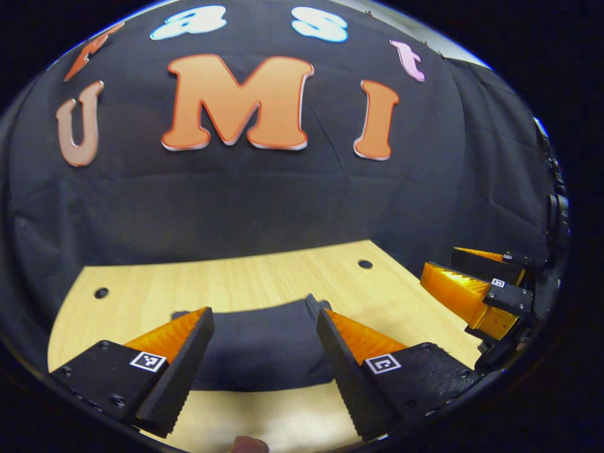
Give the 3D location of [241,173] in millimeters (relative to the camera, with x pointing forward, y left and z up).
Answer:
(470, 146, 152)

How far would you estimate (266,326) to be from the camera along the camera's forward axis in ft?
1.22

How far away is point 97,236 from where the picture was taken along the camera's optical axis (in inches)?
15.04

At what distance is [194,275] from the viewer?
1.670 ft

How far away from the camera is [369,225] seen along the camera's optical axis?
727 mm

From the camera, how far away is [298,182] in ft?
1.76

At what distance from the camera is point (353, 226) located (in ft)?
2.33

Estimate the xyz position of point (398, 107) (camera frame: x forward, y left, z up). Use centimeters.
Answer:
(43.3, -29.7, 38.0)

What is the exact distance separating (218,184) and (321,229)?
366 millimetres

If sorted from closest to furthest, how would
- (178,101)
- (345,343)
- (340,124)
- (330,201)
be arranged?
(345,343)
(178,101)
(340,124)
(330,201)

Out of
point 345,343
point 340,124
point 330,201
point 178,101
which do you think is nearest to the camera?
point 345,343

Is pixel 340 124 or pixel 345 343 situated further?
pixel 340 124

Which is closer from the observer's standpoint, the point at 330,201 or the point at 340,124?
the point at 340,124

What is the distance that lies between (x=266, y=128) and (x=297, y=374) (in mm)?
581

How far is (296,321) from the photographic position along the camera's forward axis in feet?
1.27

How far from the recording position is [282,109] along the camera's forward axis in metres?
0.39

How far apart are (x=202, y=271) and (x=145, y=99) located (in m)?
0.58

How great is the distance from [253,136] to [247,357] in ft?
1.75

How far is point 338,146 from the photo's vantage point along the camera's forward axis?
0.48 meters

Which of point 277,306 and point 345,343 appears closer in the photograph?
point 345,343

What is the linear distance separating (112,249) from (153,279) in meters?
0.19

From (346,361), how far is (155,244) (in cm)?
61.2

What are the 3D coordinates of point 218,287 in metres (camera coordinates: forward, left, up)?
(0.482, 0.220, -0.186)
